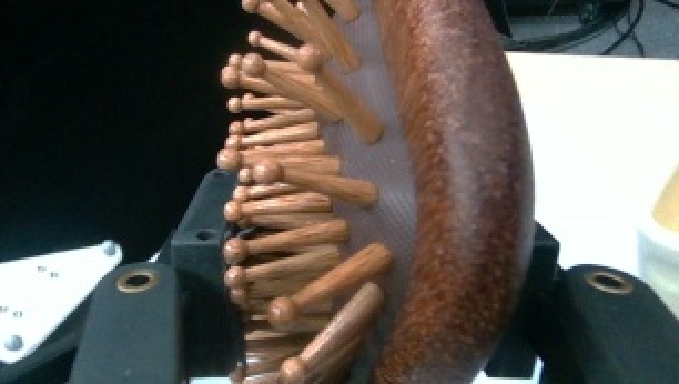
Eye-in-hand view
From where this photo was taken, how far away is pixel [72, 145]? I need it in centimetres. 99.5
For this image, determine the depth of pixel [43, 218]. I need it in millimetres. 984
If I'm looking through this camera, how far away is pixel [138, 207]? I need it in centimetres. 112.1
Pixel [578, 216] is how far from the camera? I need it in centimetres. 34.9
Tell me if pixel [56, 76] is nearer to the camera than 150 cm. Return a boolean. true
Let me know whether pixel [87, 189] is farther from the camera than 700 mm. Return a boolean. true
